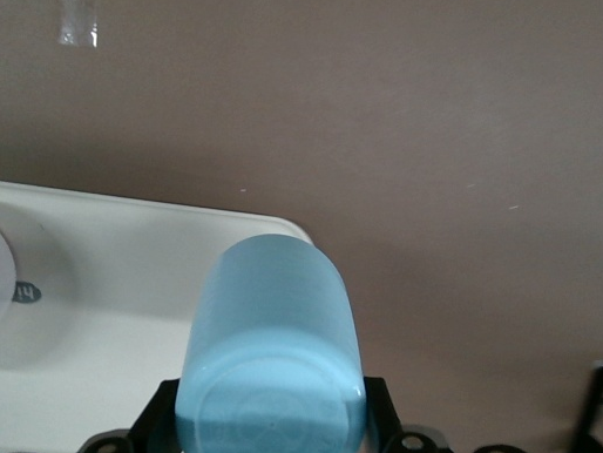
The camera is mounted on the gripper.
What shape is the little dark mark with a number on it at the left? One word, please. Oval
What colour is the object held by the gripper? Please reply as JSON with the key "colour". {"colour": "light blue"}
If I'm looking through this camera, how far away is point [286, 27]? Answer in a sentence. Point [286, 27] has a depth from the camera of 29.6 cm.
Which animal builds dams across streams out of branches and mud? The beaver
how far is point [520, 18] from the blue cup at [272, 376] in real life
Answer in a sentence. The straight-line distance between the blue cup at [272, 376] and point [520, 18] is 30.5 cm.
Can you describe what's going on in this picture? A black gripper at the bottom edge is around a smooth, rounded object. Behind it is a flat white surface with a rounded corner, resting against a plain brownish background. Part of a round white item and a small dark oval mark can be seen at the left.
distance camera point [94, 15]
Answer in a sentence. The z-distance from the camera to point [94, 15] is 28.4 cm.
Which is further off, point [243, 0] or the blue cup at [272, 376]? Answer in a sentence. Out of point [243, 0] and the blue cup at [272, 376], the one further from the camera is point [243, 0].
